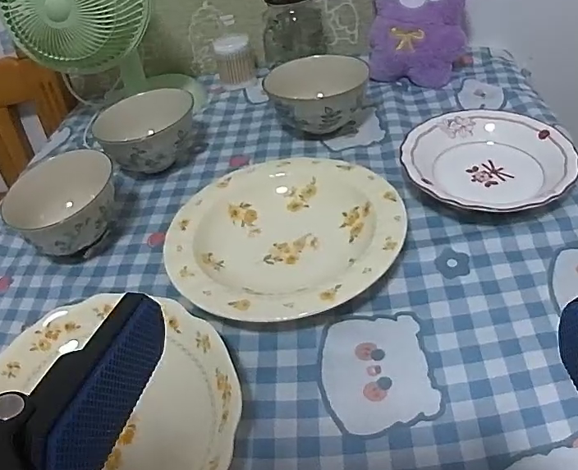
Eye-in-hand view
The distance from the camera to the surface at column 461, row 163 is 49.2 cm.
The distance from the camera to the surface at column 6, row 256 is 50.6 cm.
The distance from the camera to the surface at column 426, row 134 is 50.5 cm.
The distance from the camera to the surface at column 280, row 269 is 42.3 cm.
The distance from the camera to the surface at column 65, row 283 is 46.0 cm.
The distance from the camera to the surface at column 493, row 373 is 31.9 cm.
The camera sees the surface at column 468, row 139 at a depth of 51.2 cm.
